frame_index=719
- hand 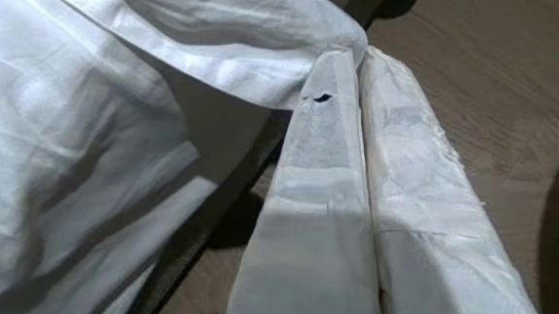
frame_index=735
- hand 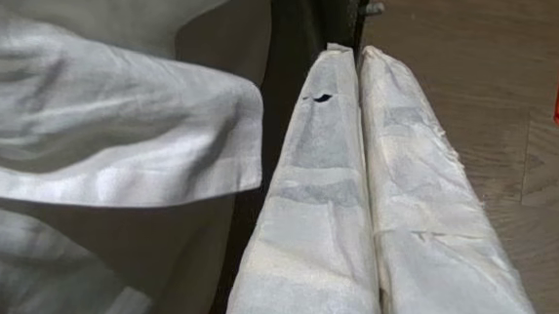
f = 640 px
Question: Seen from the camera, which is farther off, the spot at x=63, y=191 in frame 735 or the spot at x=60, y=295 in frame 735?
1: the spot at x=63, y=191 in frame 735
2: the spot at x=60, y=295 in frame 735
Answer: 2

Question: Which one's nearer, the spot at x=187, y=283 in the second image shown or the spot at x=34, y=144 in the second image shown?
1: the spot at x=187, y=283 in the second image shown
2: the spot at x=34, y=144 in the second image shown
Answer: 2

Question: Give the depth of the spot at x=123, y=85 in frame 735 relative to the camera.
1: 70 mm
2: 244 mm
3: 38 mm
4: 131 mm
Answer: 2

